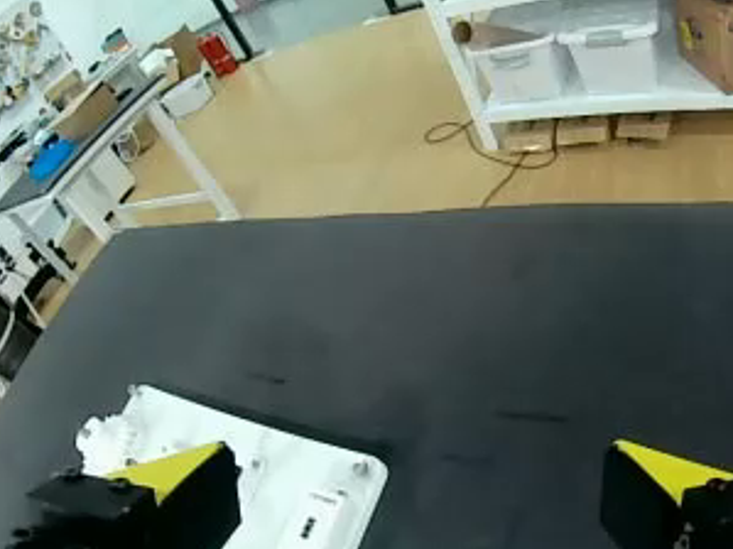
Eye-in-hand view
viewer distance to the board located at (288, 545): 27 cm
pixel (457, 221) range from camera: 43 cm
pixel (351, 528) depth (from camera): 28 cm
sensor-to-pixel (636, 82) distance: 128 cm
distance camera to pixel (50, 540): 6 cm
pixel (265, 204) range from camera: 206 cm
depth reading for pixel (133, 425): 44 cm
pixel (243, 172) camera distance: 238 cm
